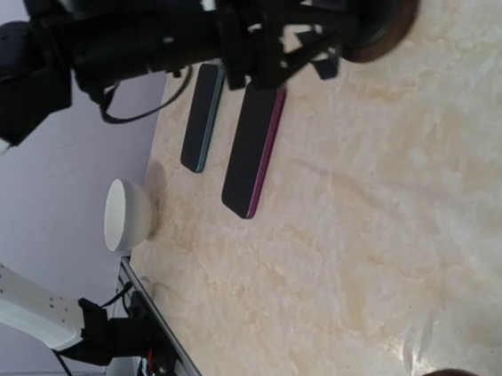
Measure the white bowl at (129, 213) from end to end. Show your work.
Actual span: about 10.7 cm
Endpoints: (127, 250), (131, 183)
Span in pixels = sqrt((131 - 127)^2 + (250 - 183)^2) = 67 px
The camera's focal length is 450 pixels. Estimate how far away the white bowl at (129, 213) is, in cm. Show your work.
Distance from the camera = focal length * actual span / span in pixels = 450 * 10.7 / 67 = 71.9 cm
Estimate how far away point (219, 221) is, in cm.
55.2
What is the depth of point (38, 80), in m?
0.276
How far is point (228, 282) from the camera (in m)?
0.521
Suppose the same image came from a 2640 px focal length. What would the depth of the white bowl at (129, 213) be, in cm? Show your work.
Distance from the camera = focal length * actual span / span in pixels = 2640 * 10.7 / 67 = 421.6 cm
